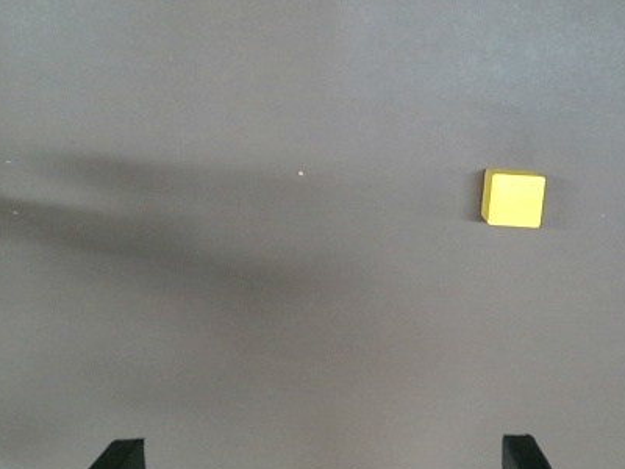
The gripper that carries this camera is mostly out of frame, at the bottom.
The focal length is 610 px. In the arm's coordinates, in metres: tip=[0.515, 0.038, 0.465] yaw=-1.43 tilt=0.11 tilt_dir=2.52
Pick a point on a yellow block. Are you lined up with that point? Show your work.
Yellow block: pixel (513, 197)
Spot straight below the gripper: (385, 195)
Gap right in the picture ≈ 0.122 m
Gap up in the picture ≈ 0.004 m
Picture right, in the arm's axes = (cos(yaw), sin(yaw)) = (cos(-1.43), sin(-1.43)) = (0.140, -0.990)
Picture up, in the arm's axes = (-sin(yaw), cos(yaw)) = (0.990, 0.140)
Move = gap right × picture right + gap up × picture up = 0.122 × (0.140, -0.990) + 0.004 × (0.990, 0.140) = (0.021, -0.120) m
Goal = tip + move = (0.515, 0.038) + (0.021, -0.120) = (0.536, -0.082) m
Length of the move = √(0.021² + (-0.120)²) = 0.122 m
Lined up (within 0.02 m)? 0.122 ≥ 0.02, so no
